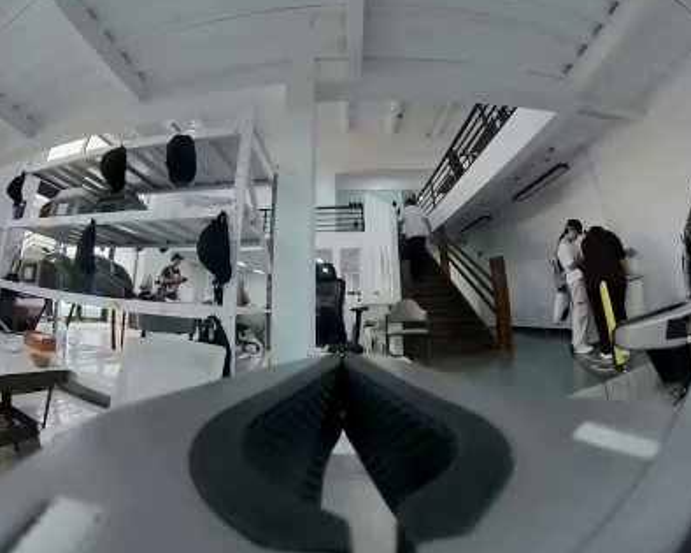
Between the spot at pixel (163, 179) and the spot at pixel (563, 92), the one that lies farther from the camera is the spot at pixel (563, 92).
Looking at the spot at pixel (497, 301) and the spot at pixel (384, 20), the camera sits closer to the spot at pixel (384, 20).
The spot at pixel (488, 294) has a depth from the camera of 13.6 ft.
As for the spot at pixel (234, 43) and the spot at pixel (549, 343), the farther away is the spot at pixel (549, 343).
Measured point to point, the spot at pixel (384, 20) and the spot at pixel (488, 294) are 13.5 ft apart.
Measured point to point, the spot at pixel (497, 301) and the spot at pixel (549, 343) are 3.4 ft apart.
